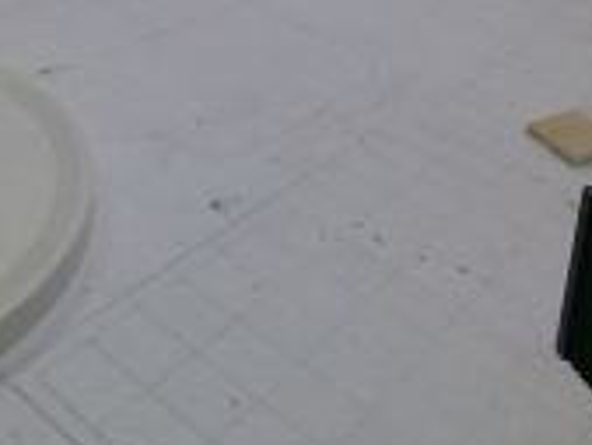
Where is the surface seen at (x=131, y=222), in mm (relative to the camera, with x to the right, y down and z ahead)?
(-58, 0, 261)

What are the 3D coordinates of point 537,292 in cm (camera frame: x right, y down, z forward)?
(8.1, 2.4, 27.6)

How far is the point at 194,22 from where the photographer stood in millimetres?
407

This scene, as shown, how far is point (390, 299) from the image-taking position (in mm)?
257

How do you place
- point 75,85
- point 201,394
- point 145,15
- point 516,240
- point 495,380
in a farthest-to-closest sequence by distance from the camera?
point 145,15 > point 75,85 > point 516,240 > point 495,380 > point 201,394

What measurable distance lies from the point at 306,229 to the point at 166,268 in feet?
0.18

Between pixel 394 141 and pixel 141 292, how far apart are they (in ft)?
0.49

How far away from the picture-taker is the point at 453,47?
44.0 centimetres

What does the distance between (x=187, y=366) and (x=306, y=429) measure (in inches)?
1.46

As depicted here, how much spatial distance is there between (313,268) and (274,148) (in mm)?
75

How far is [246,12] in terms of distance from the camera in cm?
43.1

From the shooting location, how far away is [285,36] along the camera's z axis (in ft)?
1.36

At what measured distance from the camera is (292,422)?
20.9 centimetres

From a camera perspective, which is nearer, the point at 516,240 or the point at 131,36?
the point at 516,240

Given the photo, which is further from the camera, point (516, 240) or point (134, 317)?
point (516, 240)

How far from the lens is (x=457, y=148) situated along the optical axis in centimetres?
34.7

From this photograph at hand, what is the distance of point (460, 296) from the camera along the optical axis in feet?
0.87

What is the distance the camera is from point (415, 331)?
0.25 meters

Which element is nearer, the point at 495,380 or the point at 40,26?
the point at 495,380

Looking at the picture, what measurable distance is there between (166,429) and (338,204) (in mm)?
125

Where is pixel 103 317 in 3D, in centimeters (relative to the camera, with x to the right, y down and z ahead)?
(-5.8, 2.8, 22.4)

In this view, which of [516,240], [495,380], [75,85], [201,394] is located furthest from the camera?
[75,85]

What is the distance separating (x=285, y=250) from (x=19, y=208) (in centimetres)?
9.1
